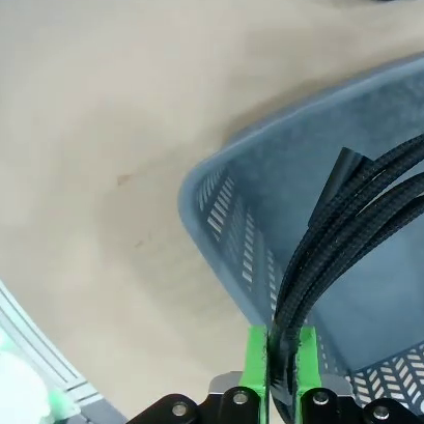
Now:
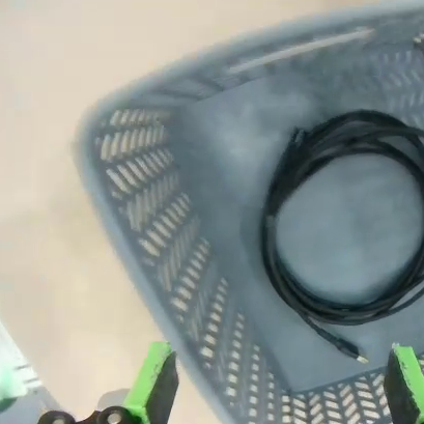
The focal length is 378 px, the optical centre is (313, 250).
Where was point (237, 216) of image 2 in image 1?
[295, 225]
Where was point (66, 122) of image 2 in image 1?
[115, 159]
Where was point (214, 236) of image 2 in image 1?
[275, 246]
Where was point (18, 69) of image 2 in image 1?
[50, 112]
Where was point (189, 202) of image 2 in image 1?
[252, 220]
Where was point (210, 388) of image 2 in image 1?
hidden
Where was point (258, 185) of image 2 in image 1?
[312, 195]
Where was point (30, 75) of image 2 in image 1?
[66, 116]
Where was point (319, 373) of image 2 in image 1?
[376, 351]
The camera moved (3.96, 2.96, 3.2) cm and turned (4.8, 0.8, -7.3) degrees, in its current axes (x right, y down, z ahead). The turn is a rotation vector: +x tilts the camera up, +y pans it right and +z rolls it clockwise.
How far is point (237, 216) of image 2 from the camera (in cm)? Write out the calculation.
Match in image 1: (295, 225)
Lens distortion: small
Without the rotation = (295, 225) rotated by (-4.8, -0.8, 7.3) degrees = (291, 254)
Disparity in x = 291 - 237 = 54 px
Pixels from centre = 291 - 313 = -22 px
Depth = (focal length · move right - pixels from centre · move ahead) / disparity = (378 · 3.96 - (-22) · 3.2) / 54 = (1496.88 - (-70.4)) / 54 = 1567.28 / 54 = 29.0 cm
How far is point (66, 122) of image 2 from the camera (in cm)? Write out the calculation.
Match in image 1: (115, 159)
Lens distortion: too large to triangulate
Depth ≈ 23.8 cm
